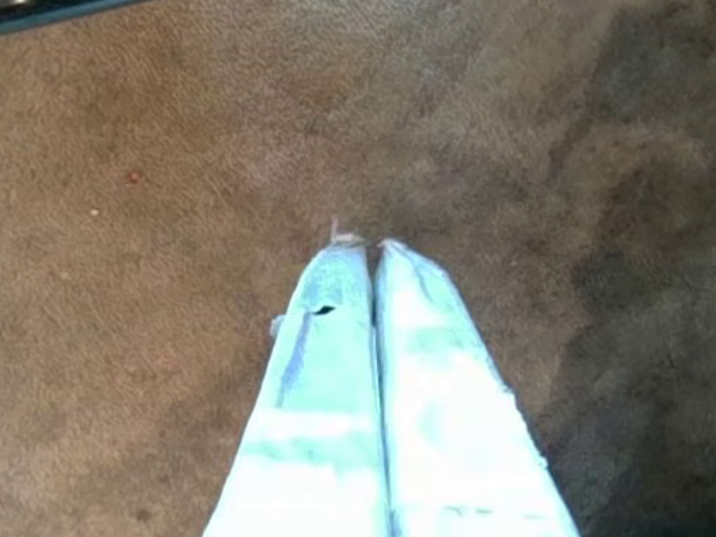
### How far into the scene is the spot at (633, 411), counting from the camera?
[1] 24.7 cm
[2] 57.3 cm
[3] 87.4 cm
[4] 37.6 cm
2

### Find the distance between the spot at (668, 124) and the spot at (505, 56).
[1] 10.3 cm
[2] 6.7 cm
1

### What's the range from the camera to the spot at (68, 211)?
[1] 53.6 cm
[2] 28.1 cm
1

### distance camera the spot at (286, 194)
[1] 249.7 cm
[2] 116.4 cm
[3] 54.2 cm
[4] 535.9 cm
3

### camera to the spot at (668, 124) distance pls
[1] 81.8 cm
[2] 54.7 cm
2

